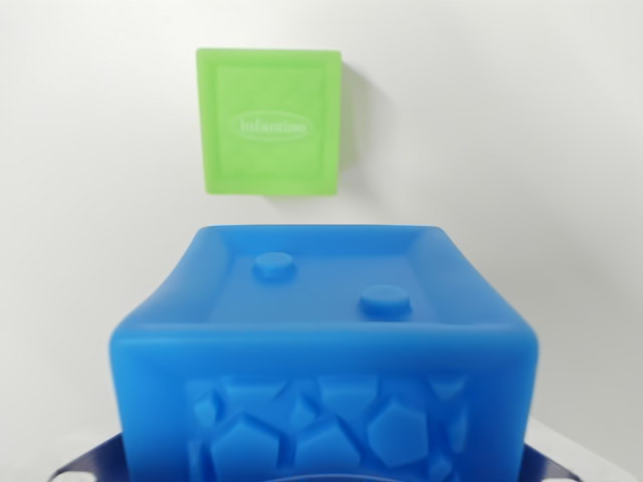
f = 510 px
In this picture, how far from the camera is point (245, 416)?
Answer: 6.9 cm
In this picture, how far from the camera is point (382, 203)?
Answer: 25.4 cm
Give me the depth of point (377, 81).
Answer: 23.9 cm
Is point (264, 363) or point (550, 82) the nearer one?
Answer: Point (264, 363)
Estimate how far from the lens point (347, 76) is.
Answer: 23.8 cm
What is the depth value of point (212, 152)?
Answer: 19.8 cm
